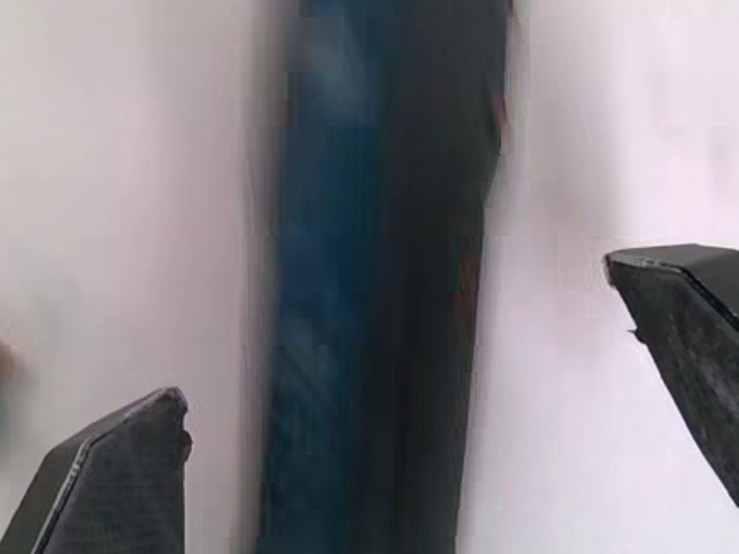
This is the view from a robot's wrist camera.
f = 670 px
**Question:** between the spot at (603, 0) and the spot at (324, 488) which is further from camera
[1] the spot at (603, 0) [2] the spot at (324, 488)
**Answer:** 1

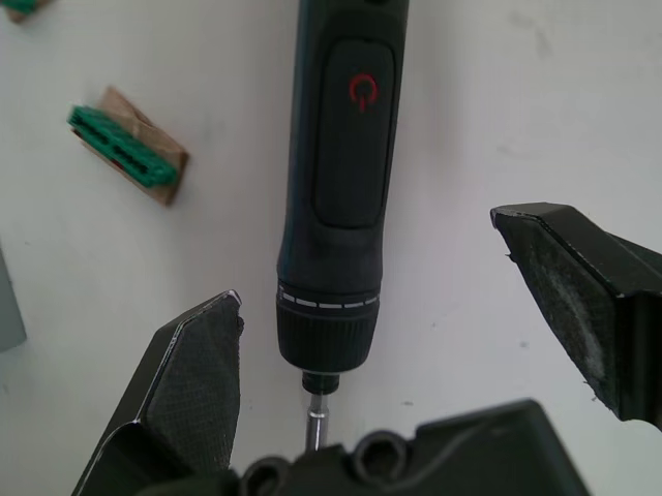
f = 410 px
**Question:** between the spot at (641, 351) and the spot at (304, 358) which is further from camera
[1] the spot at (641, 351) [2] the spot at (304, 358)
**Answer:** 2

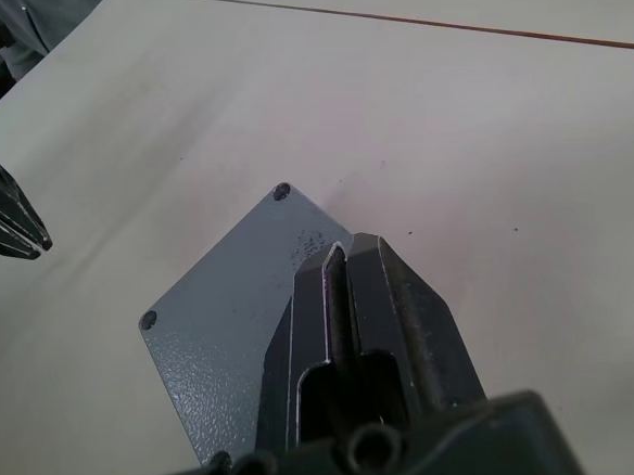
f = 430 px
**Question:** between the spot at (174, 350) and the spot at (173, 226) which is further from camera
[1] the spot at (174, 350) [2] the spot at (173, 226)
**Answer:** 2

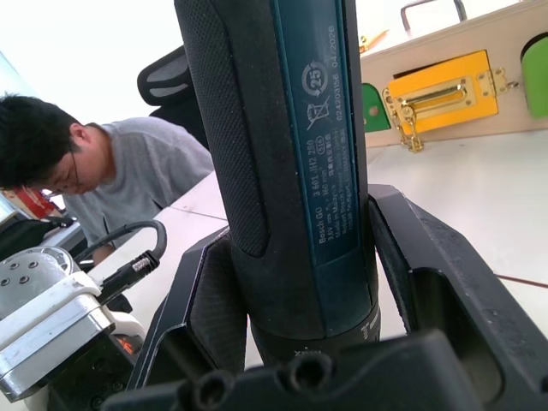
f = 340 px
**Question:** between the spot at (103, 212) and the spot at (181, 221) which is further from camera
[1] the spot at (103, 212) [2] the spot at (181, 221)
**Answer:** 1

